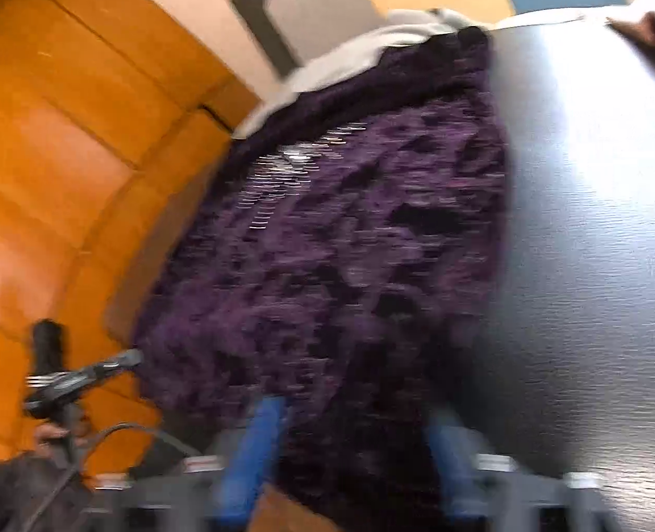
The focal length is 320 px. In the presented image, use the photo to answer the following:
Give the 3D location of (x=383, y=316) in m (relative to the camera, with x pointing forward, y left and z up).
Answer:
(0.158, -0.028, -0.025)

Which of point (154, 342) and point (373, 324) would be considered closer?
point (373, 324)

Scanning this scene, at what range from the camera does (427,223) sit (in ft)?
0.580

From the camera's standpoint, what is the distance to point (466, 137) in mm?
204

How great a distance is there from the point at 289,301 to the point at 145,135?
4.150 feet

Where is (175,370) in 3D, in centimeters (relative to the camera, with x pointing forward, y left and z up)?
(26.0, 14.1, -9.1)

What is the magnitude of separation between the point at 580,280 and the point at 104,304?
123.6cm

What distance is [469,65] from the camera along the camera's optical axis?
0.251 meters

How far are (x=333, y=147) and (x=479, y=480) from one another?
0.297 m

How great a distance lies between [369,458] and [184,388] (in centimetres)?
18.5

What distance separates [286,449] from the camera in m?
0.147

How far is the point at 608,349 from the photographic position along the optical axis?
85 mm

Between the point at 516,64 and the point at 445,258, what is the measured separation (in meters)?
0.255

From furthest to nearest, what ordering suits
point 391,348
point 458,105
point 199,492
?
point 458,105 → point 391,348 → point 199,492

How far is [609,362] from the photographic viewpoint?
82 millimetres

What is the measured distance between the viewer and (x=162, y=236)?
63.7cm

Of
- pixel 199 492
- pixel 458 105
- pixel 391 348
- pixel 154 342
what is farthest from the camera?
pixel 154 342

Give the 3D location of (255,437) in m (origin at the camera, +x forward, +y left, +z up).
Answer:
(0.085, 0.022, -0.050)

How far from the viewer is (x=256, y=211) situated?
318 mm

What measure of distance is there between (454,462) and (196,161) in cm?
140.9

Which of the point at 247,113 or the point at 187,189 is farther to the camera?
the point at 247,113

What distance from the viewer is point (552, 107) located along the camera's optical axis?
0.581 ft

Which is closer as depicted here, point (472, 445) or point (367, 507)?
point (472, 445)
